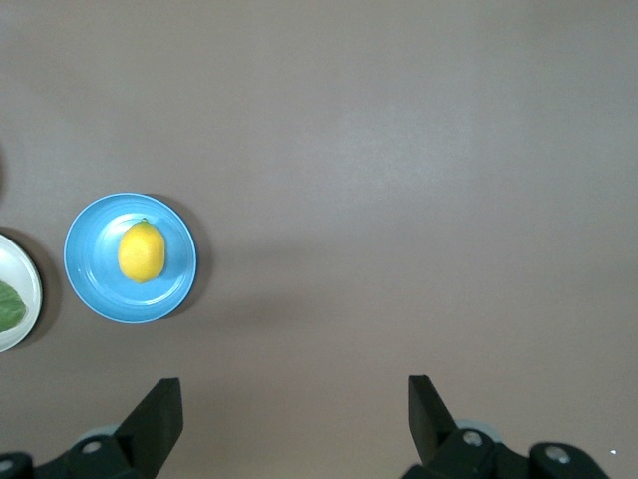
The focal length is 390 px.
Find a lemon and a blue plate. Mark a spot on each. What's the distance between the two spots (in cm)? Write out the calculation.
Lemon: at (141, 251), depth ≈ 53.3 cm
Blue plate: at (123, 299), depth ≈ 59.2 cm
Difference across the image ≈ 9.4 cm
Depth difference = 59.2 - 53.3 = 5.9 cm
Total distance = sqrt(difference across the image^2 + depth difference^2) = sqrt(9.4^2 + 5.9^2) = 11.1 cm
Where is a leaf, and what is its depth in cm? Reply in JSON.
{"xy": [12, 306], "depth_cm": 59.0}
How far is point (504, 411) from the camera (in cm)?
62.6
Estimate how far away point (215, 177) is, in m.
0.59
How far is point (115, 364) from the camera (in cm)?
61.7
